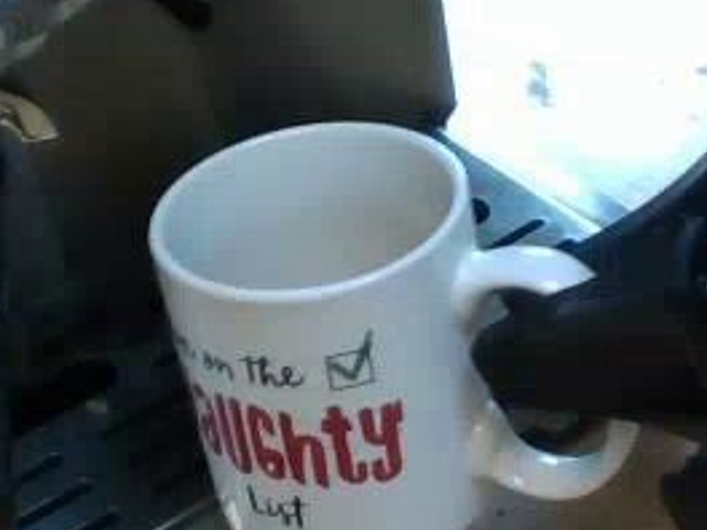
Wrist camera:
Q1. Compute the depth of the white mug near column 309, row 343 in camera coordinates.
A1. approximately 38.3 centimetres

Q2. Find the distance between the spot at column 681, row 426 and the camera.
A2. approximately 36.3 centimetres

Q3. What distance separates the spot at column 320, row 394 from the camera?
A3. approximately 39.3 centimetres

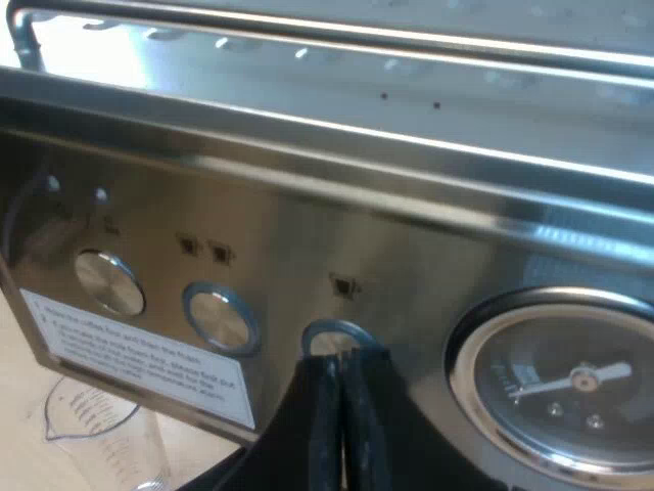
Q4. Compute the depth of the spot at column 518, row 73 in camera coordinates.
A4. approximately 10.5 centimetres

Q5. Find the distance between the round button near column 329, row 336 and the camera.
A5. approximately 12.3 centimetres

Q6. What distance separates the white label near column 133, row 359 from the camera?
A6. approximately 16.2 centimetres

